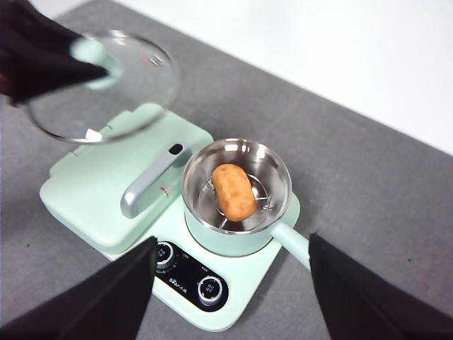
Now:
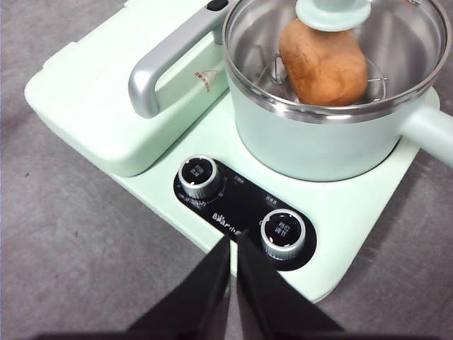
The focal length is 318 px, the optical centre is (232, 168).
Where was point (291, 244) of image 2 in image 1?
[214, 297]
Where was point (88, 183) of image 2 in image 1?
[77, 252]
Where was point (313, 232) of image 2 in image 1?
[227, 289]
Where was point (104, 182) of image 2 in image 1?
[89, 252]
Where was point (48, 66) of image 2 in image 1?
[55, 173]
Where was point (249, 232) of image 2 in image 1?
[191, 289]
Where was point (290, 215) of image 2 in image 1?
[214, 280]
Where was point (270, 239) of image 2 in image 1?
[203, 294]
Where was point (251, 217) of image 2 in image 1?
[192, 281]
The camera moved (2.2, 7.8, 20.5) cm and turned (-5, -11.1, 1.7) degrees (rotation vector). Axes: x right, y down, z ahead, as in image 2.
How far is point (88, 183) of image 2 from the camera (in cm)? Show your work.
Match in image 1: (77, 252)
Lens distortion: small
With the camera's turn undone = (77, 252) rotated by (5, 11.1, -1.7) degrees = (151, 221)
Parallax in x = 151 - 88 = 63 px
Pixels from centre = 151 - 232 = -81 px
Depth = (focal length * move right - pixels from centre * move ahead) / parallax = (318 * 2.2 - (-81) * 20.5) / 63 = (699.6 - (-1660.5)) / 63 = 2360.1 / 63 = 37.5 cm
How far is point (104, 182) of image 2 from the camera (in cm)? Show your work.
Match in image 1: (89, 252)
Lens distortion: small
With the camera's turn undone = (89, 252) rotated by (5, 11.1, -1.7) degrees = (162, 222)
Parallax in x = 162 - 104 = 58 px
Pixels from centre = 162 - 232 = -70 px
Depth = (focal length * move right - pixels from centre * move ahead) / parallax = (318 * 2.2 - (-70) * 20.5) / 58 = (699.6 - (-1435)) / 58 = 2134.6 / 58 = 36.8 cm
